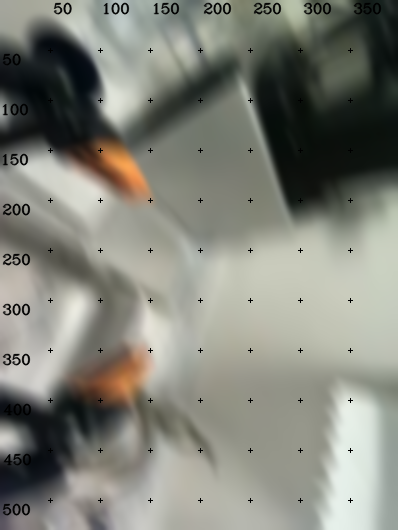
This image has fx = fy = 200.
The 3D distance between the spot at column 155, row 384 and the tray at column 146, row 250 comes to 14.1 in.
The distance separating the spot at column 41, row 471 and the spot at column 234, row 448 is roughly 17.0 in.
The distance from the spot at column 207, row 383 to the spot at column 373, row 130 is 22.6 in.
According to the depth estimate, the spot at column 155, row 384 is 20.6 in from the camera.
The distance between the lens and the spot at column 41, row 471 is 3.3 in.
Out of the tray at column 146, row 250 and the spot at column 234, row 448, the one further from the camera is the tray at column 146, row 250.
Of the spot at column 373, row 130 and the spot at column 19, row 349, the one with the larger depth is the spot at column 19, row 349.
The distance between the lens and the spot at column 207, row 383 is 19.0 in.
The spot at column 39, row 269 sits 19.6 in from the camera.
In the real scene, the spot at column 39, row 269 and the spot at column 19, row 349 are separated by 7.8 in, point to point.
